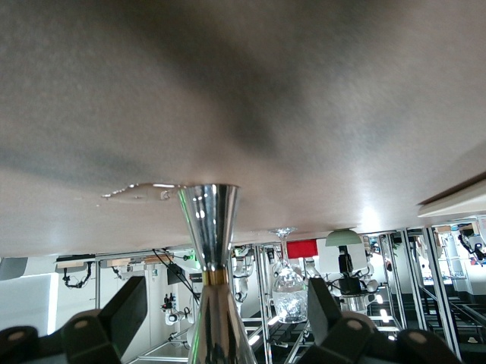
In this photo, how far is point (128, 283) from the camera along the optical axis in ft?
0.461

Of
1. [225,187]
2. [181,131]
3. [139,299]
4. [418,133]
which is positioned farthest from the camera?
[225,187]

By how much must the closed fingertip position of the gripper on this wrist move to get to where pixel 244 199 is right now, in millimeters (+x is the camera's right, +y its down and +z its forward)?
(9, -51, 67)

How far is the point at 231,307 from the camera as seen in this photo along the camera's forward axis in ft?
0.549

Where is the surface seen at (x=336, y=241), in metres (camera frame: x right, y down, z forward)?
(0.333, 0.205, 1.069)

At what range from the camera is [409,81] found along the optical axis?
7.7cm

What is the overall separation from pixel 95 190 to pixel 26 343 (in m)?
0.080

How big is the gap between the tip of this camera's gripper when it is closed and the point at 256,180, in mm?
68

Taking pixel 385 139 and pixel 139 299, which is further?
pixel 139 299

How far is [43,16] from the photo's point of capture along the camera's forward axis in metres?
0.046

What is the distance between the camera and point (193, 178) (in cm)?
15.4

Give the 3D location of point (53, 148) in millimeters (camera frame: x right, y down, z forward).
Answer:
(-64, -12, 97)

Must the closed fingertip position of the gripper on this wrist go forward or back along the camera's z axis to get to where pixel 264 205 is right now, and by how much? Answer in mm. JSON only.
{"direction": "forward", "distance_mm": 111}

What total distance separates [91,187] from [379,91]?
13.7 centimetres

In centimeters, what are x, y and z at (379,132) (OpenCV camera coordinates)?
(5.1, -2.0, 11.2)

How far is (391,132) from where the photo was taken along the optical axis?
113 mm

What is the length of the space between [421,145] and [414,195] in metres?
0.196

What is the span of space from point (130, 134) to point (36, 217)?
0.587 ft

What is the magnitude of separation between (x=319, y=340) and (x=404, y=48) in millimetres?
109

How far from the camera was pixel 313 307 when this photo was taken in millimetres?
138

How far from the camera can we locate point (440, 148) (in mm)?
141

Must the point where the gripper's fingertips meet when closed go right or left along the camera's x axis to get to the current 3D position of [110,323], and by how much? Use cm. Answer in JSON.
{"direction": "left", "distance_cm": 4.3}

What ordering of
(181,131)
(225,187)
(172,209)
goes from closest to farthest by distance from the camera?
(181,131), (225,187), (172,209)

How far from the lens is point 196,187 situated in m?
0.171

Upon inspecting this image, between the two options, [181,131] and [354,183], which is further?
[354,183]

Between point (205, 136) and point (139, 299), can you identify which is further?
point (139, 299)

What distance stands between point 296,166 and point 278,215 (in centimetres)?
22.7
